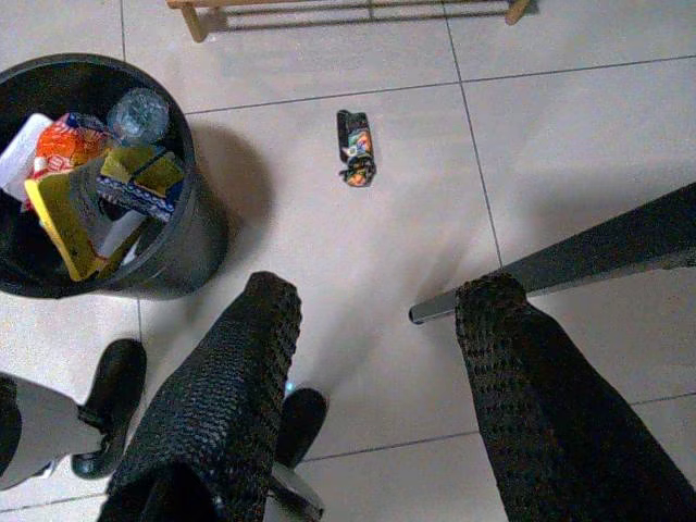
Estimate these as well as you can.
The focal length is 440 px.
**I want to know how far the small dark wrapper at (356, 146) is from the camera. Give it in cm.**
67.5 centimeters

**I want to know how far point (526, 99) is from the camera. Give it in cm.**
72.3 centimeters

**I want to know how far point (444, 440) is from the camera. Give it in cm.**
62.7 centimeters

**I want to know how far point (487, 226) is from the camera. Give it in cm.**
68.3 centimeters

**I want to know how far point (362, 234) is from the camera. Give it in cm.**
67.6 centimeters

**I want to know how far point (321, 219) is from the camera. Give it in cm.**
67.8 centimeters

